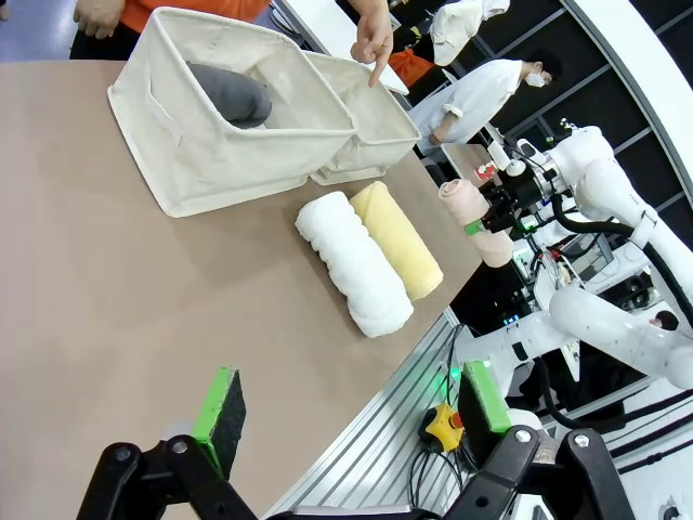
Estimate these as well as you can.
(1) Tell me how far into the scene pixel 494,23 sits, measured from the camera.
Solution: 320.1 centimeters
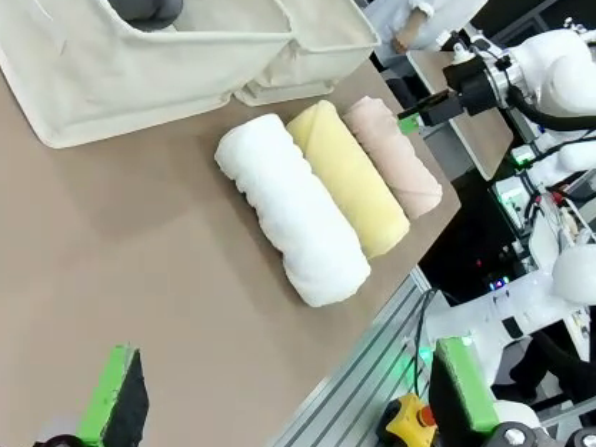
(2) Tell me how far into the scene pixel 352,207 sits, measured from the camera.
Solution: 65.7 centimeters
